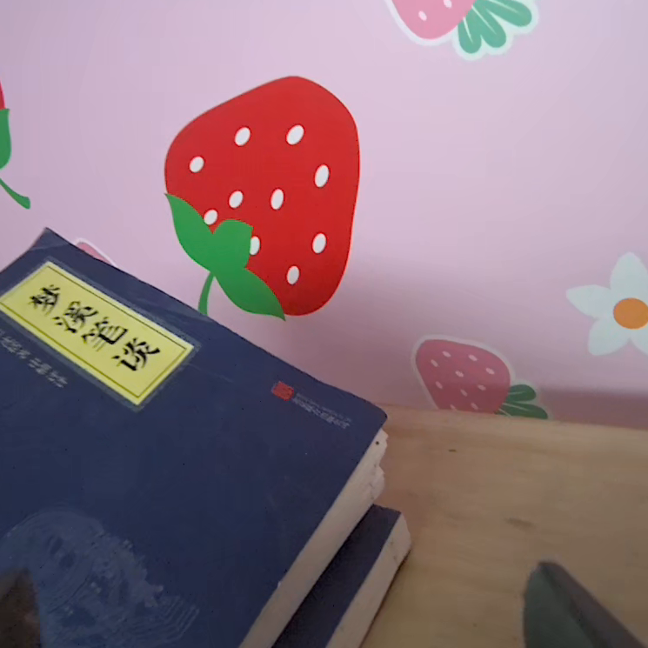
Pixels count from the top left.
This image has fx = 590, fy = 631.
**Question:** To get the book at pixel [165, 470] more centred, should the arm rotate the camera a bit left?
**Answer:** yes

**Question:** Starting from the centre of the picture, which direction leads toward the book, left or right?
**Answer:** left

